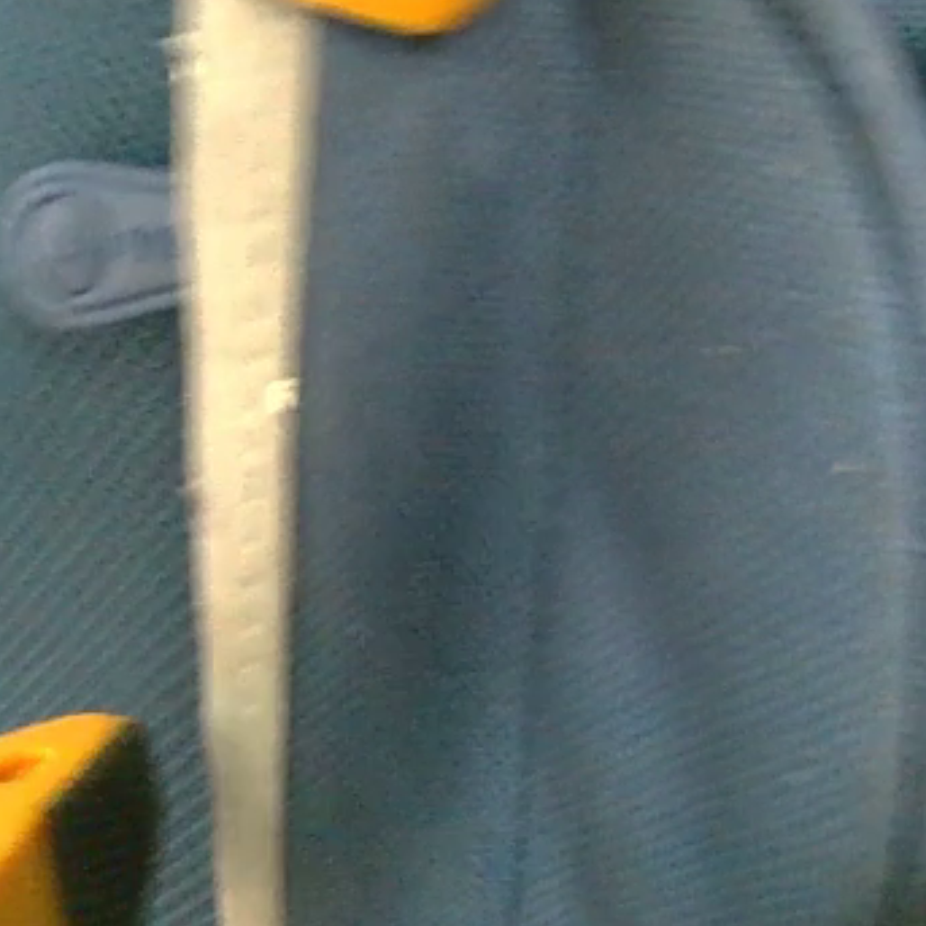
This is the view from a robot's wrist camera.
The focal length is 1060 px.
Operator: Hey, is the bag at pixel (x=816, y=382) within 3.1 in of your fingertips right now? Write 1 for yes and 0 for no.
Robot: 1
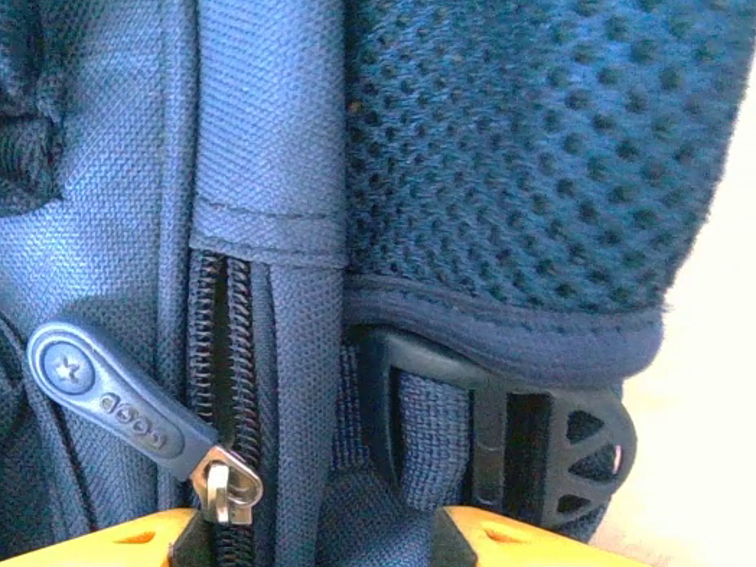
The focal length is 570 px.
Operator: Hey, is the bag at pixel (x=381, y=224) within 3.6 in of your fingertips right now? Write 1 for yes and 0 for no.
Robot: 1
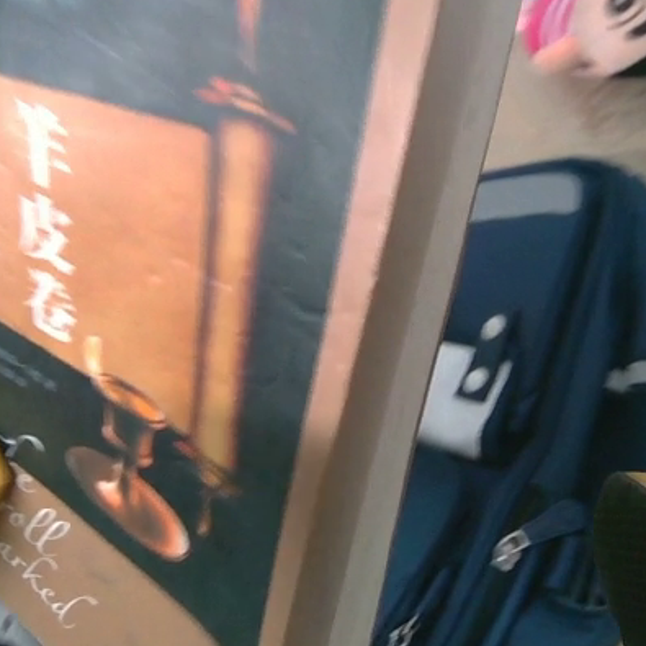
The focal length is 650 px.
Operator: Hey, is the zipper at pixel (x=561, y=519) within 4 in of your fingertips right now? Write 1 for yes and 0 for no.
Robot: 0
